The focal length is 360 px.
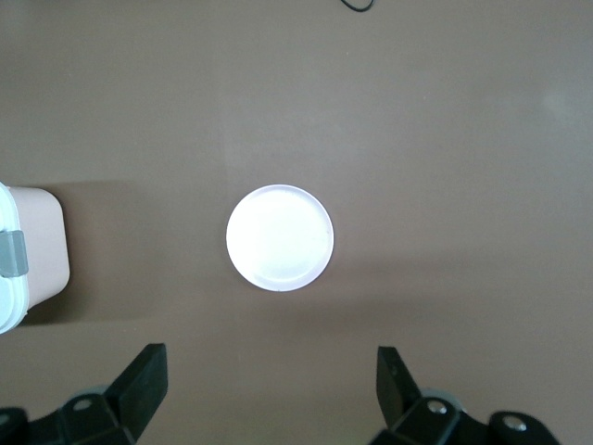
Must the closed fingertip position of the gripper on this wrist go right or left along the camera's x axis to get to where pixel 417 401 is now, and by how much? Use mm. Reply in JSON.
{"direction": "right", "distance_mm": 48}

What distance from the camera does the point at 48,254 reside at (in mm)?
588

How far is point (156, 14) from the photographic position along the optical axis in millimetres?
613

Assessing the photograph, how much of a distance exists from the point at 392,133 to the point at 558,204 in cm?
30.9

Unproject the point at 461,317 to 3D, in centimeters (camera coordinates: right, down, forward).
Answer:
(29.0, 16.6, 63.4)

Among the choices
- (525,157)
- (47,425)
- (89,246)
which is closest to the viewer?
(47,425)

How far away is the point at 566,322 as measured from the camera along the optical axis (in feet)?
2.053

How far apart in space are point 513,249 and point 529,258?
0.103ft

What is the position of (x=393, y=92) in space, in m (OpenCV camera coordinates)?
(0.160, -0.224, 0.605)

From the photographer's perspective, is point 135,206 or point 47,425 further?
point 135,206

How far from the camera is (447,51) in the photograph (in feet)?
1.952

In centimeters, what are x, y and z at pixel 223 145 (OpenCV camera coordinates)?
(-13.1, -13.9, 62.8)

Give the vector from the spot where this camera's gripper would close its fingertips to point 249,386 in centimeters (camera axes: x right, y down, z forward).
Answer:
(-8.0, 24.2, 50.1)

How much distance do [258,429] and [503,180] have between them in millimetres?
633

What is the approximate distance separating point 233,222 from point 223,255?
66mm

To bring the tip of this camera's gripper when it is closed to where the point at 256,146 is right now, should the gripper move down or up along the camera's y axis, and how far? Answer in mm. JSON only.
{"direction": "up", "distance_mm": 194}

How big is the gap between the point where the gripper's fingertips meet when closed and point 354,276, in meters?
0.487

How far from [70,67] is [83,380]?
58.0 centimetres

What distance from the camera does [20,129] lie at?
2.107ft

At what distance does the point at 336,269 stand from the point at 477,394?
1.131 feet

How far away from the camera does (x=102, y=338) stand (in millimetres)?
671

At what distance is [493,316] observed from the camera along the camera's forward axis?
63.1 cm

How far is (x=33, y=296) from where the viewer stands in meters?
0.546

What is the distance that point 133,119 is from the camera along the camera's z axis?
0.631 meters

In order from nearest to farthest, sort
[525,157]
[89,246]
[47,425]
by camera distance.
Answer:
[47,425] < [525,157] < [89,246]

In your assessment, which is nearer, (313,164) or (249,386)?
(313,164)
